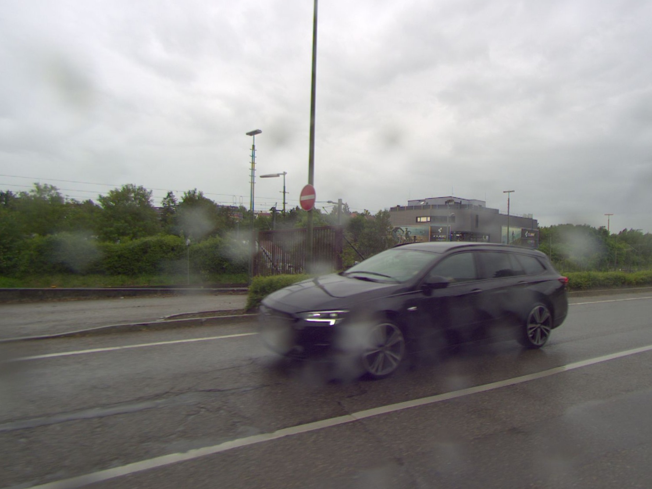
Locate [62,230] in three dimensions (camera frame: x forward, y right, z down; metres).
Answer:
(44.90, -25.64, -1.28)

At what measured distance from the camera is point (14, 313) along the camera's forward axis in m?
8.41

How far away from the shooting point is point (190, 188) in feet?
192

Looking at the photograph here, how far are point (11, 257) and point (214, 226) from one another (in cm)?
2142

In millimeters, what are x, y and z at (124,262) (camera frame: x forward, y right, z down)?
(47010, -20756, 1844)

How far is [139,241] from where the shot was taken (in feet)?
157

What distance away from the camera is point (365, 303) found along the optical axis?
5168 millimetres

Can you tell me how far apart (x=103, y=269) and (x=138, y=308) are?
135 feet

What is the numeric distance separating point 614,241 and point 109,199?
60.2 m

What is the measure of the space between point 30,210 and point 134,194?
10.5m

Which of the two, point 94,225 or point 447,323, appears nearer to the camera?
point 447,323

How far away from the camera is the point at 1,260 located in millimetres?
41947

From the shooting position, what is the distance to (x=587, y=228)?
47.4 metres

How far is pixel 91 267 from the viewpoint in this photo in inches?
1803

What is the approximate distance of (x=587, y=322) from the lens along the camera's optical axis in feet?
24.5

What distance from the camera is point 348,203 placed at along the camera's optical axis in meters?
9.96

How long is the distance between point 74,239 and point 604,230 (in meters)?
56.5

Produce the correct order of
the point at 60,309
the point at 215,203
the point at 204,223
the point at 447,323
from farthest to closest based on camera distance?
the point at 215,203, the point at 204,223, the point at 60,309, the point at 447,323

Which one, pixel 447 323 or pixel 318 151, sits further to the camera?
pixel 318 151

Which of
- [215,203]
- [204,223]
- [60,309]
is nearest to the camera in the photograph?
[60,309]

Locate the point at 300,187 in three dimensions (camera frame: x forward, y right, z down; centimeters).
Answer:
(1025, -57, -129)

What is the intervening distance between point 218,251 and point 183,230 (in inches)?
303

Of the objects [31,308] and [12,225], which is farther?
[12,225]
